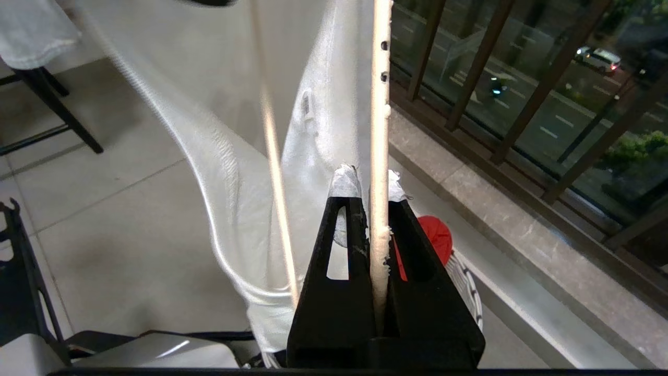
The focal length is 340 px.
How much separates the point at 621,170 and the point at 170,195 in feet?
3.534

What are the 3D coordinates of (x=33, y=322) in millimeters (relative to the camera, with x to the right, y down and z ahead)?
(-354, 156, 388)

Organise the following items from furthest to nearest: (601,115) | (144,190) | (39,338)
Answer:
(144,190), (601,115), (39,338)

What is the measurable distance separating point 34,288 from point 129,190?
669 millimetres

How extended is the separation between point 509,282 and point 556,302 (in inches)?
3.73

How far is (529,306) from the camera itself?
2.356ft

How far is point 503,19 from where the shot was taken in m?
0.602

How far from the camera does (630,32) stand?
0.480m

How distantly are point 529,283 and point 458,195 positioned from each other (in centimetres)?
23.1

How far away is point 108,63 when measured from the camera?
4.406 ft

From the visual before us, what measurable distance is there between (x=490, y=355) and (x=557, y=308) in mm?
184

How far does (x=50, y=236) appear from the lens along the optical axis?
963 millimetres

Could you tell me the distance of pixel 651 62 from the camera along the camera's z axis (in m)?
0.475

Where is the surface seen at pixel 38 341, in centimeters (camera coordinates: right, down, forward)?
(-33.6, 17.2, 37.4)

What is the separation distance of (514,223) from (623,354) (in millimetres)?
292

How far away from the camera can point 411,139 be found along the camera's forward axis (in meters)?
0.838

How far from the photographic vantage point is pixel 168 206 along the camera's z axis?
987mm

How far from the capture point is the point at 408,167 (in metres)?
0.827

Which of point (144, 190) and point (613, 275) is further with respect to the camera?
point (144, 190)

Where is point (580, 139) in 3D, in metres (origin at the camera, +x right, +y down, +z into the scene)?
(0.438, -0.088, 0.603)

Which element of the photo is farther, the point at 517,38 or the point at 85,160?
the point at 85,160

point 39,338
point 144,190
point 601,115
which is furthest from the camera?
point 144,190

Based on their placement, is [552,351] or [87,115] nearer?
[552,351]
